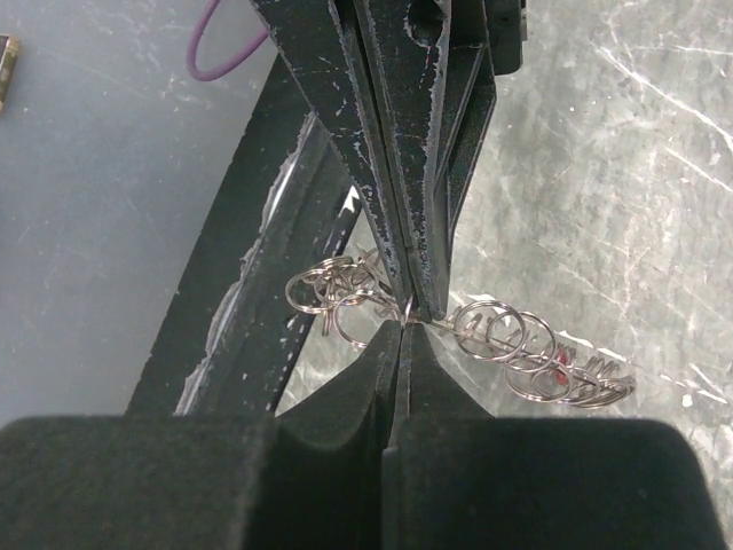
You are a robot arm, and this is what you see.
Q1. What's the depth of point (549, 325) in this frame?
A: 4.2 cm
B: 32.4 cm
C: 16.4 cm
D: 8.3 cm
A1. B

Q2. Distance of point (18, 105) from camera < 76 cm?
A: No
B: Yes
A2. B

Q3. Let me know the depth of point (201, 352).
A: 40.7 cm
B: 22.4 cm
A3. A

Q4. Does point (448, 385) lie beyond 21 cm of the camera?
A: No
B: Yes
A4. A

